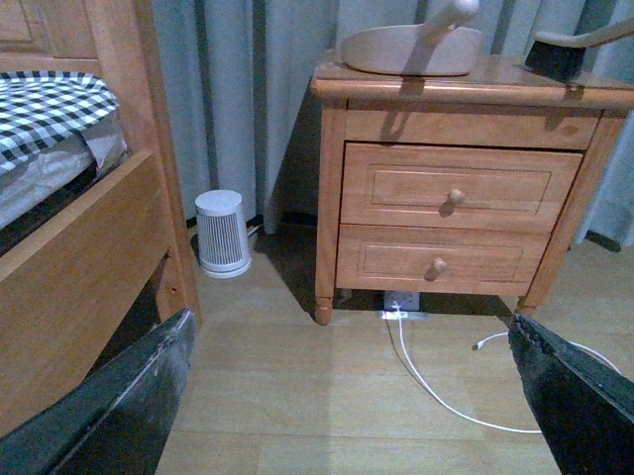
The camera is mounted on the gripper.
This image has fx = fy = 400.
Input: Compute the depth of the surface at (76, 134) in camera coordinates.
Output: 0.430 meters
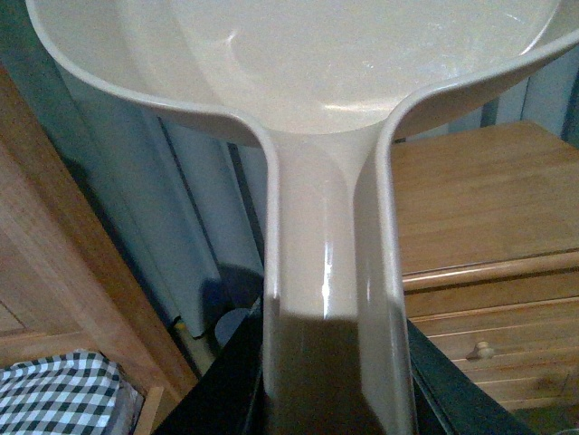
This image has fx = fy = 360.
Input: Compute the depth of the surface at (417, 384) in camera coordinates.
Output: 0.073 meters
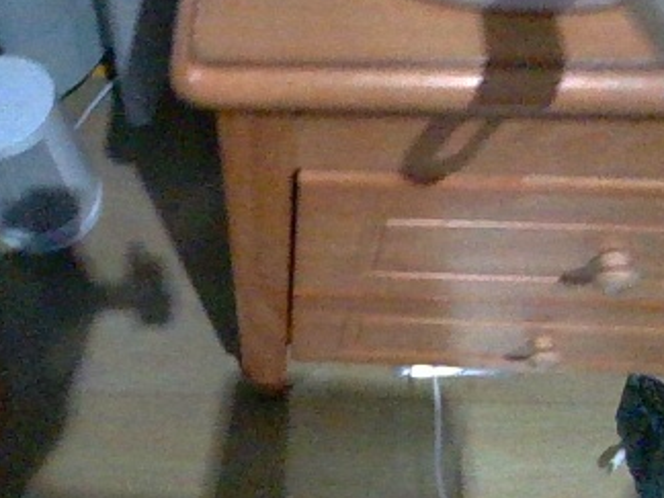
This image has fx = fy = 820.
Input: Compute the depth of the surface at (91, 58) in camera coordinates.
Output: 0.897 meters
